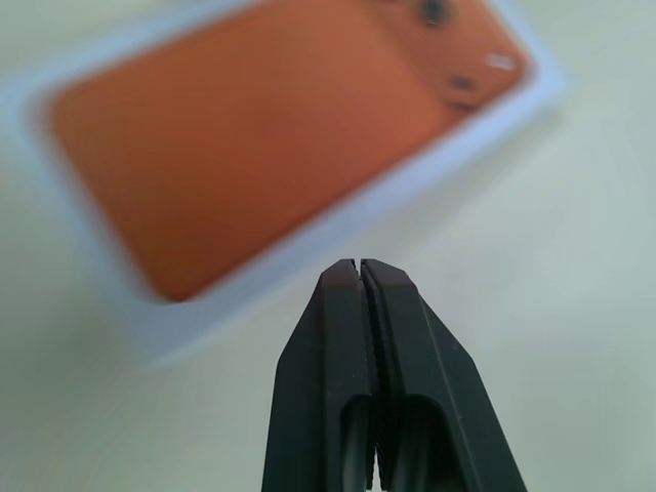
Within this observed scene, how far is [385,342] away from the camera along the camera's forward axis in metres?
0.067

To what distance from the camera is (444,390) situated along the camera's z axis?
6.0 centimetres

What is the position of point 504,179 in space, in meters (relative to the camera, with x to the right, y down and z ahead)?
(0.077, -0.028, 0.171)

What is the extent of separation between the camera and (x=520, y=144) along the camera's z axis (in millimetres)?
175

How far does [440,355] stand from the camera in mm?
65

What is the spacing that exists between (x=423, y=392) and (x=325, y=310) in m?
0.022

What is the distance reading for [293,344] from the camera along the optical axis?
0.069 meters

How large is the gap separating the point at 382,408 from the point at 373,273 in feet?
0.094

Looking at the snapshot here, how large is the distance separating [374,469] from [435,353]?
23mm

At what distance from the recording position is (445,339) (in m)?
0.069

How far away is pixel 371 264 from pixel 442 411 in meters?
0.037

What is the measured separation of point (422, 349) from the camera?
0.064 m

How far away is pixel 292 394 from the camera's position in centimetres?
6.1

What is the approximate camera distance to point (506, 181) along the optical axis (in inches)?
6.72

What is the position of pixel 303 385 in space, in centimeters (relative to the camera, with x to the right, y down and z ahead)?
(-0.3, 2.1, 6.2)

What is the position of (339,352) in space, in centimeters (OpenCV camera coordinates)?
(0.3, 1.7, 6.4)

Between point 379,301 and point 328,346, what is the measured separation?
0.015 meters

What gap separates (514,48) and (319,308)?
6.62 inches
